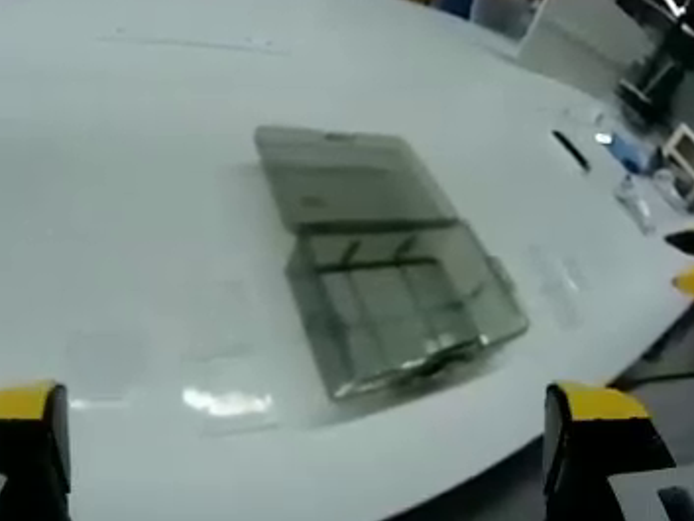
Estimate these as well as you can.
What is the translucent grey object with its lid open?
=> It is a storage box.
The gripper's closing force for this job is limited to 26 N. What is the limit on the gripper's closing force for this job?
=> The closing force is limited to 26 N.
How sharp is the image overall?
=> Somewhat blurry.
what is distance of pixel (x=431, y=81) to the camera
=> 69.2 centimeters.
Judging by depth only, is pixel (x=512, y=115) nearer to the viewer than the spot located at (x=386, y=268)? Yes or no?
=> No.
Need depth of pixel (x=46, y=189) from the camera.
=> 26.7 centimeters.
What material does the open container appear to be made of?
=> It appears to be made of translucent plastic.
